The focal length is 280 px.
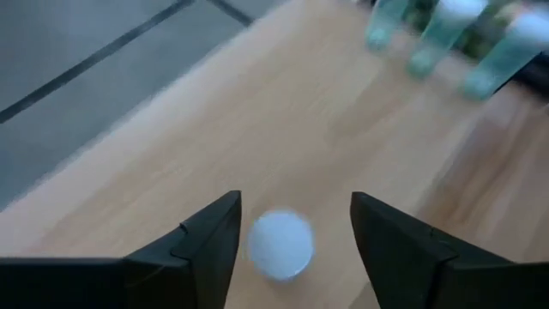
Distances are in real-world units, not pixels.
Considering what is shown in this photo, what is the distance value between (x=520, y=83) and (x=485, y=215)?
0.751ft

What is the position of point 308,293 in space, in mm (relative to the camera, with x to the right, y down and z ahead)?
(17, 74, 149)

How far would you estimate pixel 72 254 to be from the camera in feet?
0.501

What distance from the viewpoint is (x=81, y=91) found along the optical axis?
4.375 feet

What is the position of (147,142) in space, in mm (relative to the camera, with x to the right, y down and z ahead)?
(-88, -10, 189)

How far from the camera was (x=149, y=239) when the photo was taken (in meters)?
0.158

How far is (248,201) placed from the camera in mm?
171

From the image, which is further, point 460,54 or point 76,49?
point 76,49

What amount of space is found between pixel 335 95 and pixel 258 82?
0.060m

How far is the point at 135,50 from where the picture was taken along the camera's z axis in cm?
146.8

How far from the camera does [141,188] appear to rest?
0.564 feet

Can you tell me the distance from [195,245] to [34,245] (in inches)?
6.13

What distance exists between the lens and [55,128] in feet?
4.079

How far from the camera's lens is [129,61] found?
4.706 ft

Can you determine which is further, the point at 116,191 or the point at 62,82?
the point at 62,82

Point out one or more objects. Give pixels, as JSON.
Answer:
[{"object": "white bottle cap", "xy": [280, 245]}]

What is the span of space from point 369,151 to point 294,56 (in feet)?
0.327

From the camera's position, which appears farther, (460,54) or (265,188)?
(460,54)
